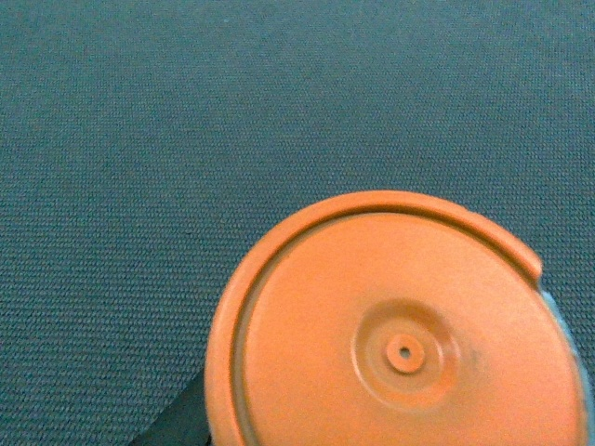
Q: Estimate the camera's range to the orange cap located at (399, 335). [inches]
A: 2.4 in.
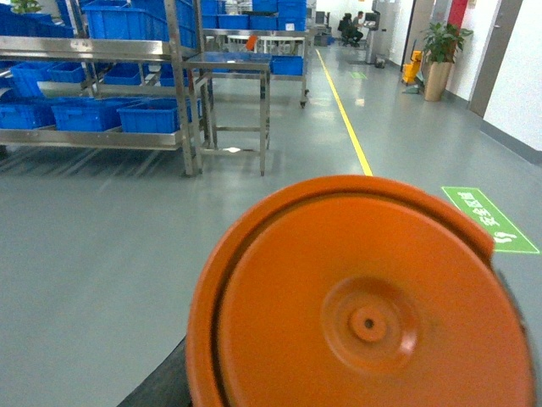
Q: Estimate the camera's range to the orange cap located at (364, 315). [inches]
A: 3.1 in.
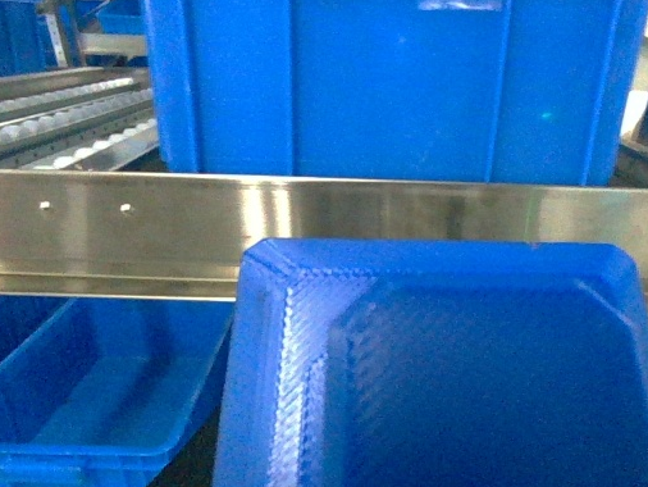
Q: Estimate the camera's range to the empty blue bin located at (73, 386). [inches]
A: 40.0 in.
